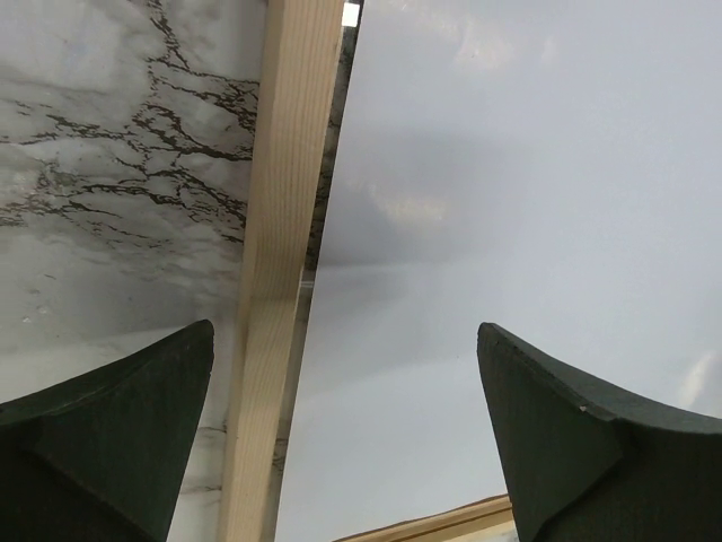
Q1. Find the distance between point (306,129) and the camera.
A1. 12.8 cm.

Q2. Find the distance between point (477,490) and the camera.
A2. 30.0 cm.

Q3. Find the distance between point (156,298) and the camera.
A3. 14.6 cm.

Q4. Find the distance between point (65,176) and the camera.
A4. 11.9 cm.

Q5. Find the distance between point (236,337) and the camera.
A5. 16.3 cm.

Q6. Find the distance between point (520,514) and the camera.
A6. 11.0 cm.

